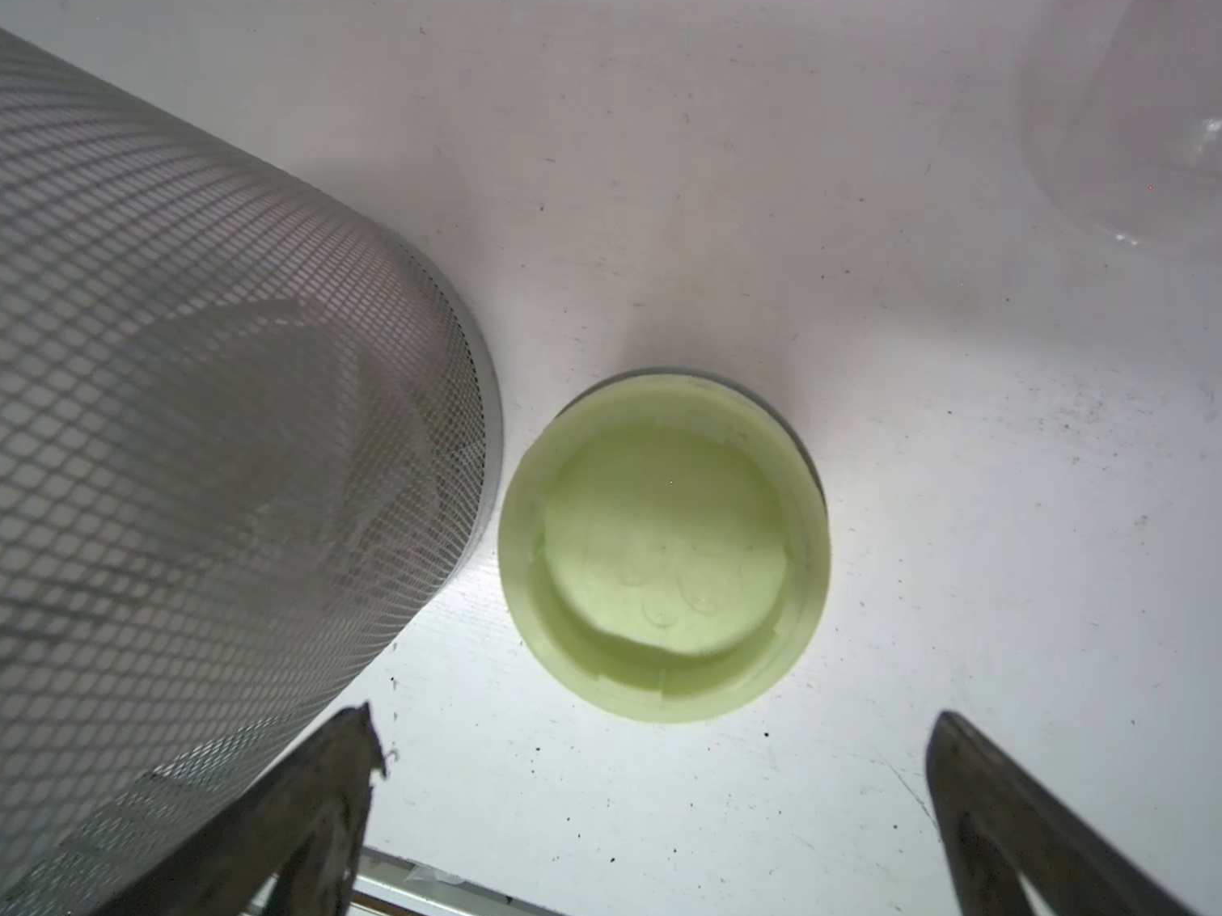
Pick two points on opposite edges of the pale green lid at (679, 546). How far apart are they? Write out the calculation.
Real size: about 7.9 cm
Endpoints: (499, 546), (829, 546)
Apparent size = 829 - 499 = 330 px
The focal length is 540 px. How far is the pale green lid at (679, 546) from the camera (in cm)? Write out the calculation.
Depth = focal length * real size / apparent size = 540 * 7.9 / 330 = 12.9 cm
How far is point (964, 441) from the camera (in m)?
0.219
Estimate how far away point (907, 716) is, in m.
0.237
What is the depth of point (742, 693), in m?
0.130
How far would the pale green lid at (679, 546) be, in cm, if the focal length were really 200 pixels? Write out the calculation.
Depth = focal length * real size / apparent size = 200 * 7.9 / 330 = 4.8 cm
